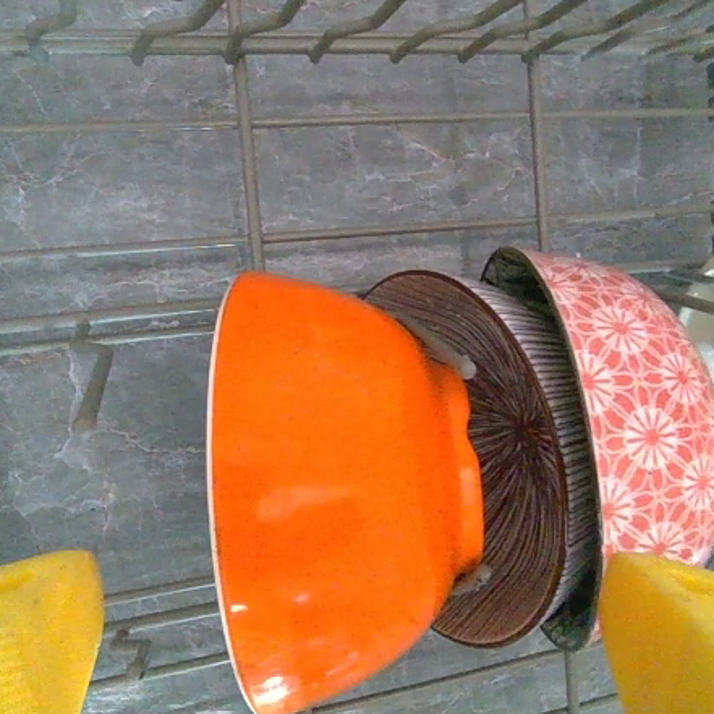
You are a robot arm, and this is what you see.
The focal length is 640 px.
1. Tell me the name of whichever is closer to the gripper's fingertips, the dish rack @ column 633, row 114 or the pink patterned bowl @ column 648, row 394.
the pink patterned bowl
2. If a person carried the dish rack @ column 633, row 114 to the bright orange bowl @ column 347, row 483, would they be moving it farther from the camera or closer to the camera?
closer
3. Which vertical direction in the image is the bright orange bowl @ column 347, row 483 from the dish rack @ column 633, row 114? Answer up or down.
down
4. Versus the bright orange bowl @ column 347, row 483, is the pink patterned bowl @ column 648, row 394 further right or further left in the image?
right
